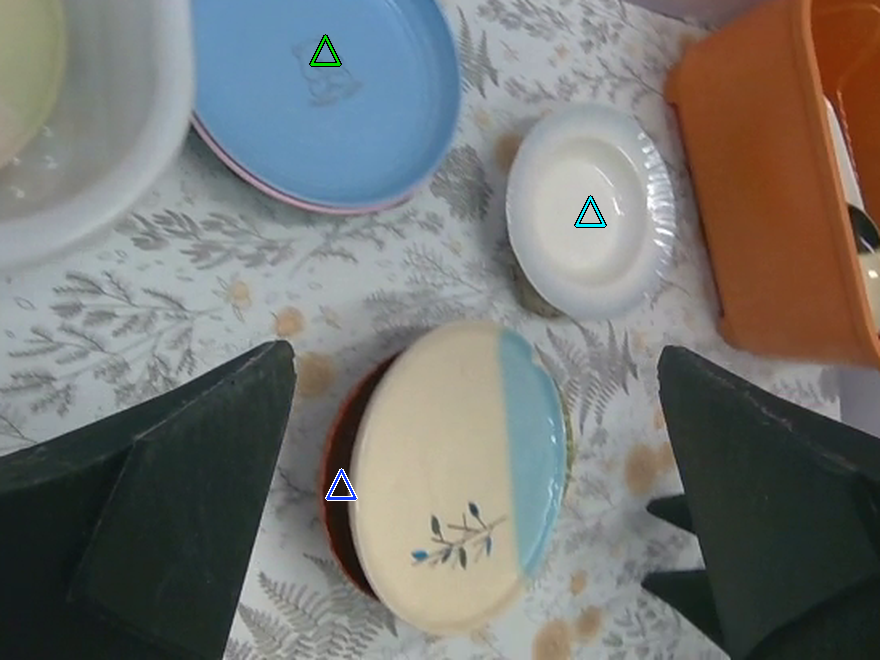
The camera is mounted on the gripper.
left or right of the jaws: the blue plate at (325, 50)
left

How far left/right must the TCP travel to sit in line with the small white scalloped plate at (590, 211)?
right 9.6 cm

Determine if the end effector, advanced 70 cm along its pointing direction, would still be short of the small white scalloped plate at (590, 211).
nope

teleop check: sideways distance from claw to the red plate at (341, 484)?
left 8.2 cm

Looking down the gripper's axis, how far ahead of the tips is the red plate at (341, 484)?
6.3 cm

